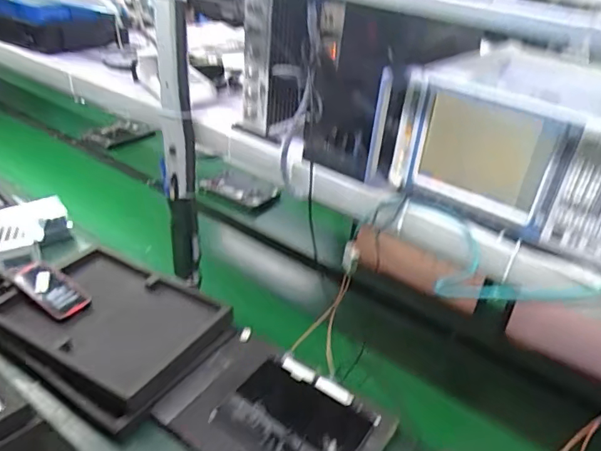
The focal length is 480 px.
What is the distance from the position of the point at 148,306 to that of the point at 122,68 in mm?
507

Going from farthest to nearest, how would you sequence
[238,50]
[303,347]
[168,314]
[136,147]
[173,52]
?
[136,147] → [238,50] → [303,347] → [168,314] → [173,52]

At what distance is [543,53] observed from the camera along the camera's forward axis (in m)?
0.856

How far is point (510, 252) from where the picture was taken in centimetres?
64.7

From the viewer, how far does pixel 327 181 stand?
77.4cm

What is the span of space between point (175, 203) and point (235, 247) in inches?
16.66

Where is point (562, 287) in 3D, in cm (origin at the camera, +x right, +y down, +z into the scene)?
(34.8, 8.2, 61.6)

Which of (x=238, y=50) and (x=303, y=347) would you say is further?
(x=238, y=50)

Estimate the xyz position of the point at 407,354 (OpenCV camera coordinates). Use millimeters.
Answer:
(285, 344, 1266)

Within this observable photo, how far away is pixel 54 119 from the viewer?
187.2cm

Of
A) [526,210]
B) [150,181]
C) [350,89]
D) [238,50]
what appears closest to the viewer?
[526,210]

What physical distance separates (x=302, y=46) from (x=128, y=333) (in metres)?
0.651

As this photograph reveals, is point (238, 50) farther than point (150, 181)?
No

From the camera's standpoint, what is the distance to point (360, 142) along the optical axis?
74.4 centimetres

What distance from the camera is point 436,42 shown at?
0.735 metres

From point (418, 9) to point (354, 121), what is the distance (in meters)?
0.237

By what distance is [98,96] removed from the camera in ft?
3.412

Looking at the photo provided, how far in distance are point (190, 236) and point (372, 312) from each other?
529 millimetres

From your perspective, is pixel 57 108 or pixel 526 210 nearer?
pixel 526 210

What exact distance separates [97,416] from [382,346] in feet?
2.348

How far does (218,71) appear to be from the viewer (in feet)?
3.554

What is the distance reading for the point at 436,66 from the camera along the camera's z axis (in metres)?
0.689

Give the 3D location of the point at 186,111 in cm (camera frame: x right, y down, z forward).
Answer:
(-20.1, -20.4, 87.7)
